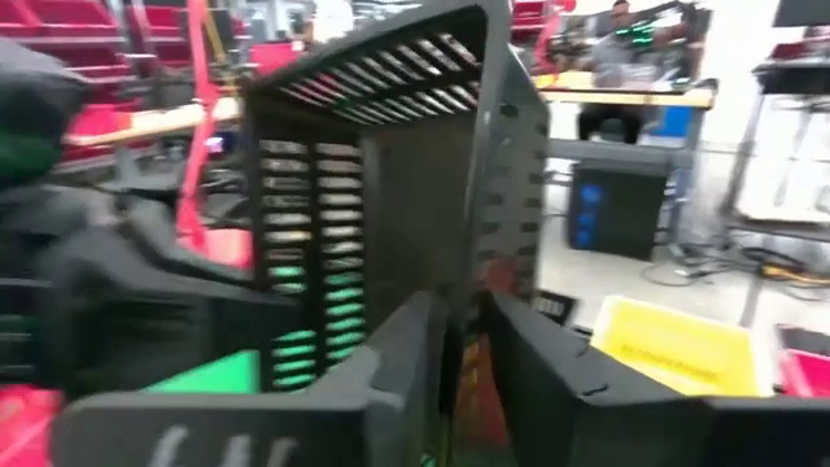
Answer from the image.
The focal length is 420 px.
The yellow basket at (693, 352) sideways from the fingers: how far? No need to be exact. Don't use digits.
Right by nine inches.
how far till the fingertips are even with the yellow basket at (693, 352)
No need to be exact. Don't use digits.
Eight inches.
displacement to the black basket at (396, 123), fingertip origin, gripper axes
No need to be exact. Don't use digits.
Left by one inch / up by one inch / forward by four inches.
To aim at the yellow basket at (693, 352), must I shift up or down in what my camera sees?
Down.
